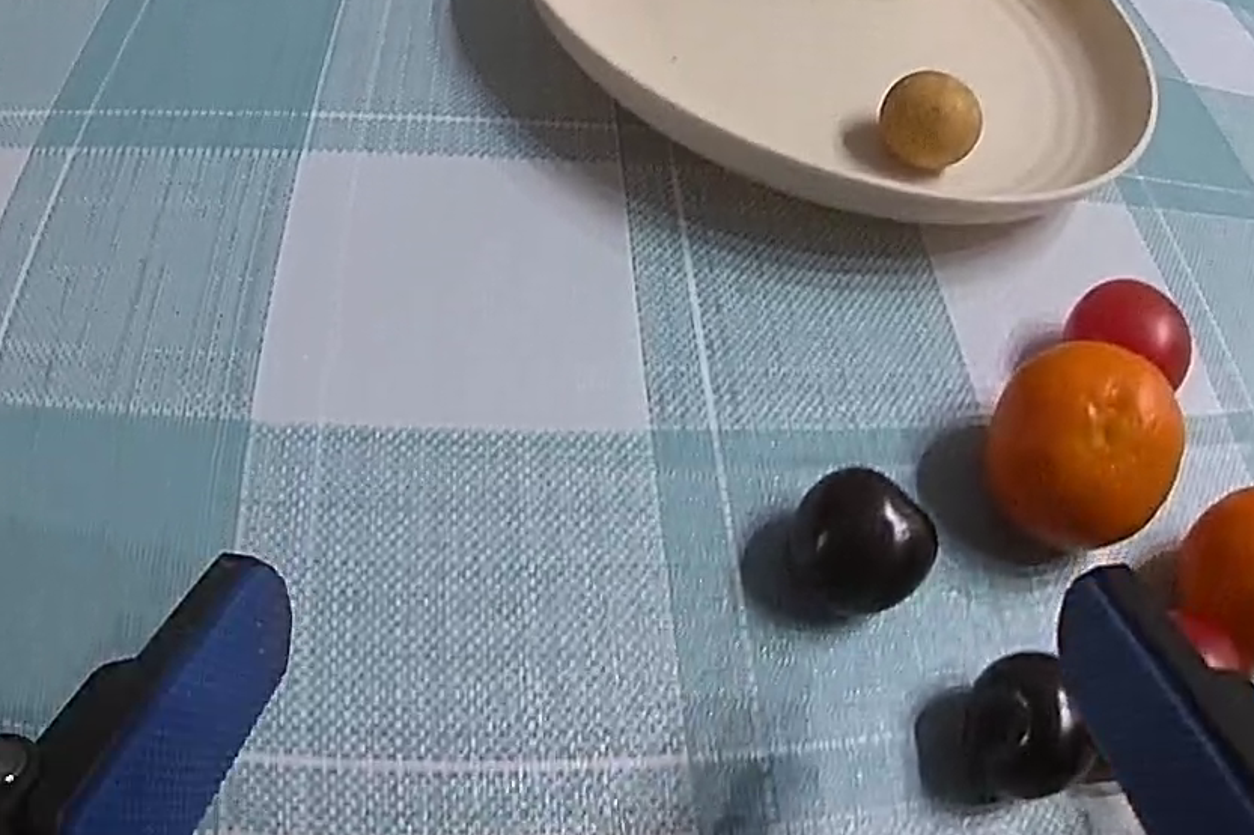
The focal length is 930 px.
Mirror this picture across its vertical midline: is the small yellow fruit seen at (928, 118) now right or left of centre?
left
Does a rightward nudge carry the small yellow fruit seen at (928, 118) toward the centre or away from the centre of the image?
away from the centre
